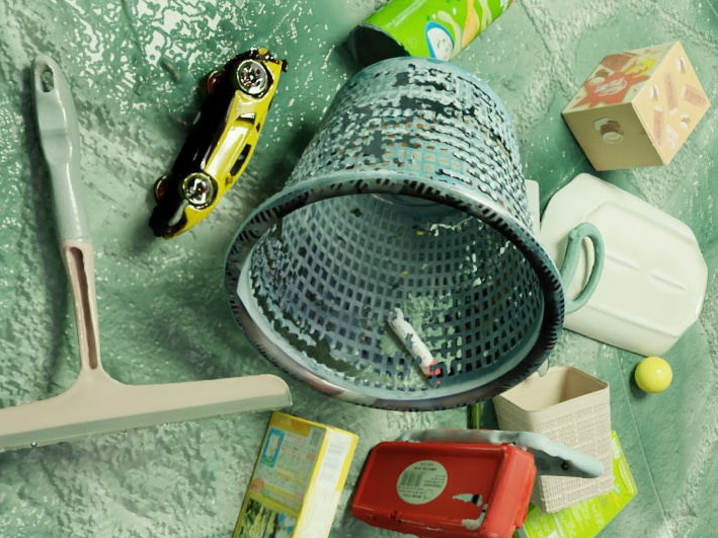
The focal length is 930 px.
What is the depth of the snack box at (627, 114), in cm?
91.5
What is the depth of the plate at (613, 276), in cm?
98.3
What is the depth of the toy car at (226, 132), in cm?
65.4
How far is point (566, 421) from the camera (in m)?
0.84
